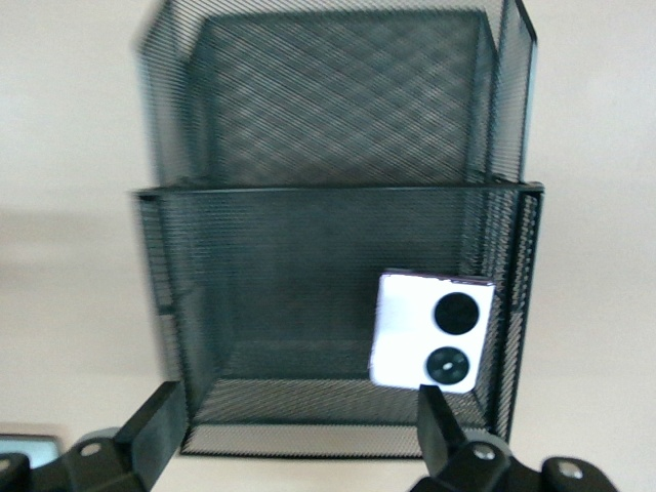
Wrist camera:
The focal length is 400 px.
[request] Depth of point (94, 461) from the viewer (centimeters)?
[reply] Its depth is about 10.0 cm.
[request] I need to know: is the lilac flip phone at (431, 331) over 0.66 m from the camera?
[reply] no
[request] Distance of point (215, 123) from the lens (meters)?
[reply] I'd estimate 0.372 m.
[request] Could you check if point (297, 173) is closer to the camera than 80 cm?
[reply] yes
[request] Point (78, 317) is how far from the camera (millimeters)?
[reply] About 435 mm.
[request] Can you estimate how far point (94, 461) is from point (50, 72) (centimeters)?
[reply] roughly 39.6 cm
